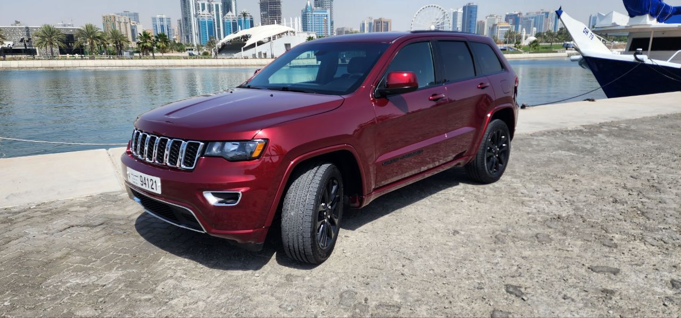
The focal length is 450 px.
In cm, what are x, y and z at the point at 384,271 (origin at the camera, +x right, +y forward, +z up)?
(31, 322, -80)

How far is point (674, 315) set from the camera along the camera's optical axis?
266cm

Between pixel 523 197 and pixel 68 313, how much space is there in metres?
4.23

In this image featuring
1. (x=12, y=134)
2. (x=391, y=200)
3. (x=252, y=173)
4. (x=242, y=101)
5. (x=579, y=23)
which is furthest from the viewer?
(x=579, y=23)

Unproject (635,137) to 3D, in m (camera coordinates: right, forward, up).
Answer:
(5.18, 7.93, 0.38)

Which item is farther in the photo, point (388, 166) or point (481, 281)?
point (388, 166)

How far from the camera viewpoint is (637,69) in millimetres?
20422

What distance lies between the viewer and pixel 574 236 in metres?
3.79

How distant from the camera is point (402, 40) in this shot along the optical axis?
402cm

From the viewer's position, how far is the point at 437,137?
426 cm

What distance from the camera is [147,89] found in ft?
98.8

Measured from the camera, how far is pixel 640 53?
2142cm

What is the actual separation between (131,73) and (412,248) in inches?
2450

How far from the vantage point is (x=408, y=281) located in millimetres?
3076

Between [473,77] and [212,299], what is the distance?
134 inches

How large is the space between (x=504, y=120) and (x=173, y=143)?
13.3ft

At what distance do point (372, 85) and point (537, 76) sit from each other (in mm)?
46483

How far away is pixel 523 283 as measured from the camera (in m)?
3.03

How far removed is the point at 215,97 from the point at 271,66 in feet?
3.23

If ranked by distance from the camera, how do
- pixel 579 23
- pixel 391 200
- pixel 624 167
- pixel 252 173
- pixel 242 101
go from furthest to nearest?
pixel 579 23 > pixel 624 167 > pixel 391 200 > pixel 242 101 > pixel 252 173

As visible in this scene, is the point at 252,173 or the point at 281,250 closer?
the point at 252,173

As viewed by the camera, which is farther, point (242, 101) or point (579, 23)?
point (579, 23)

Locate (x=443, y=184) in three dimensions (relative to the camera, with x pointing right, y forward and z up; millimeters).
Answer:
(1220, 5352, -299)
